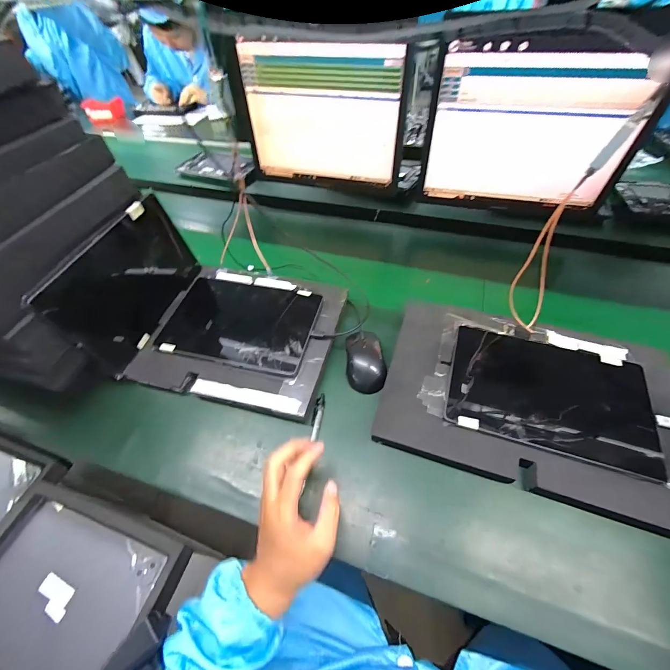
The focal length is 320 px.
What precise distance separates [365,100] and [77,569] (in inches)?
36.68

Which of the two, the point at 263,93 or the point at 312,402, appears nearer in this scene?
the point at 312,402

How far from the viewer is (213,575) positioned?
0.340m

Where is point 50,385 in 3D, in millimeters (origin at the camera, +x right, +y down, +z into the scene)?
(-392, 70, 436)

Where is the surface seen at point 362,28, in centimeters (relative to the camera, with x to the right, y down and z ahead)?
(3.1, -34.3, 35.3)

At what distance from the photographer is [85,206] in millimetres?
430

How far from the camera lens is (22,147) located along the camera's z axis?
368 mm

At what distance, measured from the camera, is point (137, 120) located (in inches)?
52.83

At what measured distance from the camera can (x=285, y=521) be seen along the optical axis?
0.311 meters

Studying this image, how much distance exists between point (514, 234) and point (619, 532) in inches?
20.96

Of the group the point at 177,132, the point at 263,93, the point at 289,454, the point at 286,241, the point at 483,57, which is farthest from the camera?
the point at 177,132

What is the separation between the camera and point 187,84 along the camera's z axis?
130.3cm

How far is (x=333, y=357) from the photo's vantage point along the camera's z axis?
535mm

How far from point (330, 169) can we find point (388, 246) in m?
0.236

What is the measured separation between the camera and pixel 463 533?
38.1cm

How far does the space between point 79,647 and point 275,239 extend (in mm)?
778

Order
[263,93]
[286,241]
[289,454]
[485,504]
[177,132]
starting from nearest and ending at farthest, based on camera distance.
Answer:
[289,454] < [485,504] < [263,93] < [286,241] < [177,132]

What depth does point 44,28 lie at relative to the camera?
4.268 feet

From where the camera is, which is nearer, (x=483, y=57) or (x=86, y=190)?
(x=86, y=190)

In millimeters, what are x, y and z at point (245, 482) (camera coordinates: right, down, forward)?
(-119, 196, 419)

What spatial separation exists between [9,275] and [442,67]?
69.2cm

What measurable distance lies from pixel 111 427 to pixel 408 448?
1.467 ft

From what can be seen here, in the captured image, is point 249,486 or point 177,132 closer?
point 249,486
